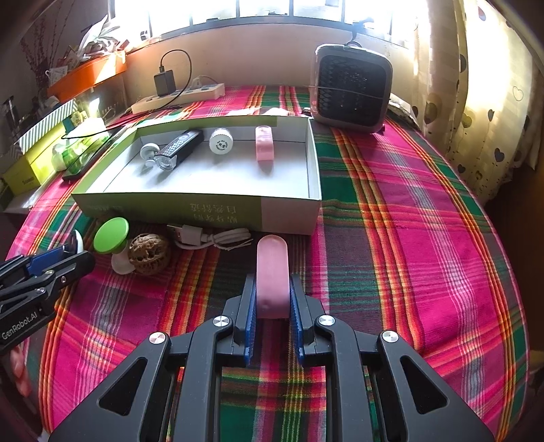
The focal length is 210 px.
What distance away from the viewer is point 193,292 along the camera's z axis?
125mm

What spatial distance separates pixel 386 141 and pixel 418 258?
21.0 centimetres

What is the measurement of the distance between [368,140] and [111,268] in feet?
1.11

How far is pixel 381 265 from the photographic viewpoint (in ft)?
0.45

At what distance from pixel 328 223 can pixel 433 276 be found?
10.0 cm

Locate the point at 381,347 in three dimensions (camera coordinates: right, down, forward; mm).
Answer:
(41, 44, 60)

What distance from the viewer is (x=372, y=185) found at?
0.19m

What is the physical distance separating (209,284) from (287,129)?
19.2cm

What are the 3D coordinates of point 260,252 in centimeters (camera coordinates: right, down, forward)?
(-0.5, 1.3, 11.6)

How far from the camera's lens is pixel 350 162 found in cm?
21.8

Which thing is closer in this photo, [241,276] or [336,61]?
[241,276]

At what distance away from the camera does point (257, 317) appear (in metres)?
0.10

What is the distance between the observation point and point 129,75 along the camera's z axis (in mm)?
416

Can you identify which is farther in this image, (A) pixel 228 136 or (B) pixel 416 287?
(A) pixel 228 136

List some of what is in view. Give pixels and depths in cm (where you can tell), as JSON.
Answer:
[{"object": "mesh-fronted small heater", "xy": [352, 88]}, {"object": "pink capsule-shaped case", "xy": [272, 277], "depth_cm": 10.7}, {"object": "wrinkled walnut", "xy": [149, 253], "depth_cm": 11.9}, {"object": "coiled white cable", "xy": [211, 238]}]

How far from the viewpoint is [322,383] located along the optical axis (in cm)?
8.9

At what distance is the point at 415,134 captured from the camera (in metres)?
0.31

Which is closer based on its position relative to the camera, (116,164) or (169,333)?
(169,333)
